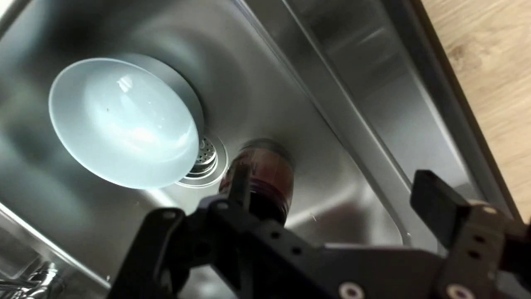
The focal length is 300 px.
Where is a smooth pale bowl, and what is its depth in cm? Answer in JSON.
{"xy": [125, 125], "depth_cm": 43.6}
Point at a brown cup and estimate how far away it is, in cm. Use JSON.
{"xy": [269, 169], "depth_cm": 38.4}
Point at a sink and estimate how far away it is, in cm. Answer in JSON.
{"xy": [232, 83], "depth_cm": 38.7}
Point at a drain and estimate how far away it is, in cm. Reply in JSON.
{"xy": [209, 154], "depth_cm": 45.4}
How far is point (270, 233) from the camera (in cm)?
9.2
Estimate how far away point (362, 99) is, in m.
0.229
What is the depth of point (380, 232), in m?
0.470
